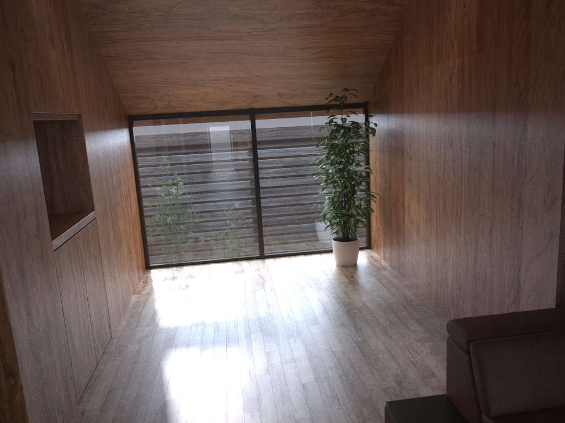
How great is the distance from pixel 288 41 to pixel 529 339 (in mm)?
2951

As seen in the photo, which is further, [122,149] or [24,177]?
[122,149]

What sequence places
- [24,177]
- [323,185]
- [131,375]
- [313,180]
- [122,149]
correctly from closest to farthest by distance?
1. [24,177]
2. [131,375]
3. [122,149]
4. [323,185]
5. [313,180]

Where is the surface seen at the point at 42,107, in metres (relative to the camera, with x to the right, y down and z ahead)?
(-1.27, -0.55, 2.50)

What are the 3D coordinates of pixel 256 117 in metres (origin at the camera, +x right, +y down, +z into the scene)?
(-0.34, -0.97, 4.91)

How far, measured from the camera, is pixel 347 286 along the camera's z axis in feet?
13.8

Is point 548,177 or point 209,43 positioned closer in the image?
point 548,177

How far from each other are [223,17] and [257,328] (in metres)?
2.30

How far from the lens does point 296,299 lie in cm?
398

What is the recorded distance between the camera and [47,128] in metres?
3.16

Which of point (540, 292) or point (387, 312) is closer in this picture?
point (540, 292)

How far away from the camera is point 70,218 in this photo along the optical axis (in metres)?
3.06

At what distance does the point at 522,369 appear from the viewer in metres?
1.89

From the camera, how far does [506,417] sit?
1.85m

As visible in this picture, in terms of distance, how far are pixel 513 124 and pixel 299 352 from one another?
5.97ft

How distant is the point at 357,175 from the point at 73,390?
2.87m

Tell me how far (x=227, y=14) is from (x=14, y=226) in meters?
2.29

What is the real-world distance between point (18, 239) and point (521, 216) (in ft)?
7.83

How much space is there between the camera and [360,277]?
4406mm

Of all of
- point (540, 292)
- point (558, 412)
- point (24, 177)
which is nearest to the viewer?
point (558, 412)

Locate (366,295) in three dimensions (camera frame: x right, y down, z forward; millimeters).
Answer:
(615, 662, 3981)

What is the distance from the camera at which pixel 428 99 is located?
11.6ft

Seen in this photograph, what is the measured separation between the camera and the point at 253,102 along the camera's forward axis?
477 centimetres
